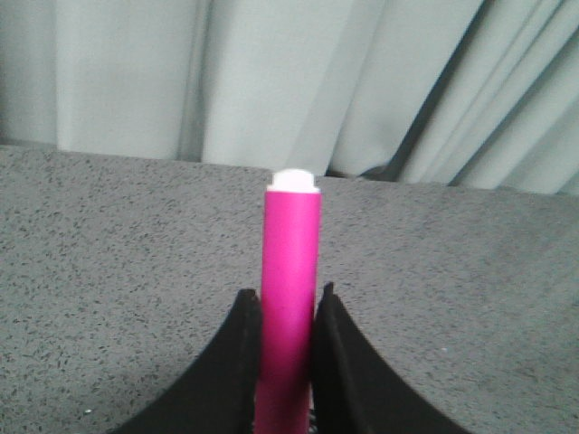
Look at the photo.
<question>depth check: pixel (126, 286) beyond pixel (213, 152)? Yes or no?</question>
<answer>no</answer>
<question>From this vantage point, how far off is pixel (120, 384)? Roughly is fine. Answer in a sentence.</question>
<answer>The camera is 10 in from pixel (120, 384).</answer>
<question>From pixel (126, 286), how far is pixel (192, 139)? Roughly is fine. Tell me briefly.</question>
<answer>Somewhere around 7 in.</answer>
